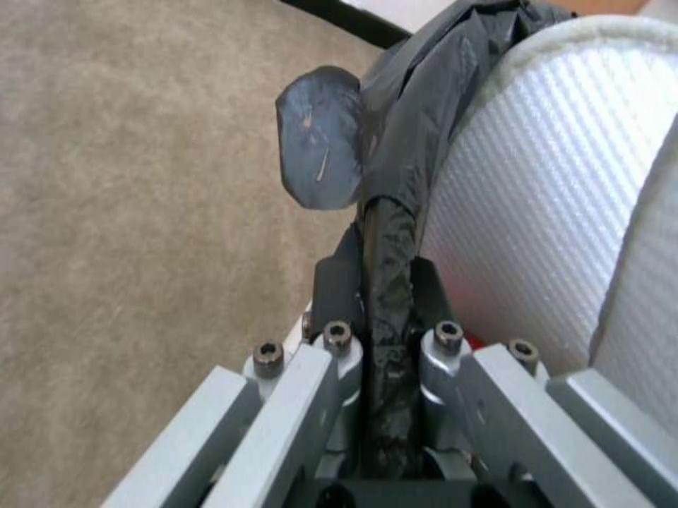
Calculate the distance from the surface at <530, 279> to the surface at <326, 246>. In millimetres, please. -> 450 mm
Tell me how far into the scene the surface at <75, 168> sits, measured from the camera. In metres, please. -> 0.462 m
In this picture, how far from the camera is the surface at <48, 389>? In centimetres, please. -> 37.3 cm
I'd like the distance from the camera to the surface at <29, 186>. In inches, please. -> 17.0 in
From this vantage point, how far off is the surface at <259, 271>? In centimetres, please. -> 52.4 cm
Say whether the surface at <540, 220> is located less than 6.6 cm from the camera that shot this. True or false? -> false
